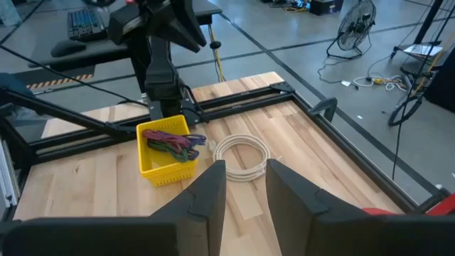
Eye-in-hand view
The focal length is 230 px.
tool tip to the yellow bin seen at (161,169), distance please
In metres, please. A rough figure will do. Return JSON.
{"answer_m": 0.37}
